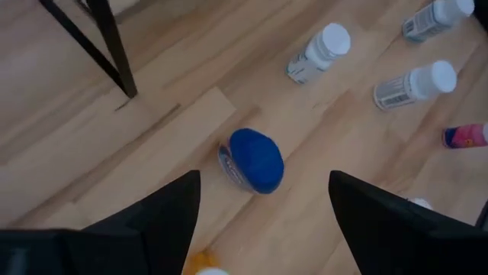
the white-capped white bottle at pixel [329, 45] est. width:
3.7 centimeters
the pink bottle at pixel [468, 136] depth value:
39.7 centimeters
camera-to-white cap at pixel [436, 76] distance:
31.1 centimeters
